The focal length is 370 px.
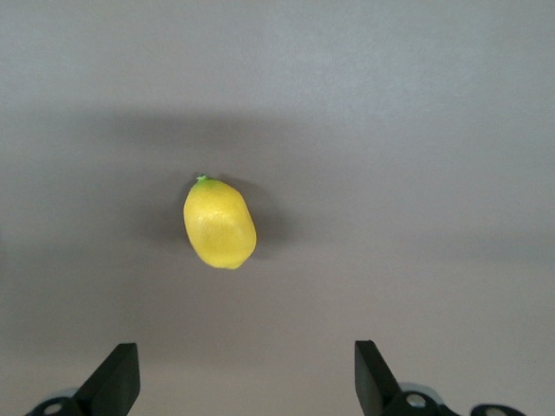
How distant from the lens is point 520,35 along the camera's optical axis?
0.329 m

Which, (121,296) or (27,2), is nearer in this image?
(27,2)

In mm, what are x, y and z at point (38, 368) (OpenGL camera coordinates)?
(-290, -195, -434)

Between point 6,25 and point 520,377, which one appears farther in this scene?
point 520,377

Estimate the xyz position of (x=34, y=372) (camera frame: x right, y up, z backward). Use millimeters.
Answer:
(-296, -201, -436)

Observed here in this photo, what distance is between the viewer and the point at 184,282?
0.400 m

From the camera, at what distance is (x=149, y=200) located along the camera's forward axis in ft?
1.227

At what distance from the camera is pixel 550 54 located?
1.092 ft

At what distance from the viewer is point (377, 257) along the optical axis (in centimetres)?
39.0

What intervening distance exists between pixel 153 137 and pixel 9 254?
21.2 cm

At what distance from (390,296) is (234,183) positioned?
209 mm

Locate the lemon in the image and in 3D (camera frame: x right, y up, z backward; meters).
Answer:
(219,223), at (-0.051, -0.014, -0.325)

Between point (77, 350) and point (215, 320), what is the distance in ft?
0.568

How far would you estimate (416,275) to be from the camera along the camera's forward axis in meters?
0.395

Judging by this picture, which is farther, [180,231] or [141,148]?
[180,231]

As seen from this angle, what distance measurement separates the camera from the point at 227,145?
35.8 centimetres

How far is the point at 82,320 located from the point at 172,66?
300mm

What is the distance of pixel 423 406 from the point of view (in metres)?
0.100
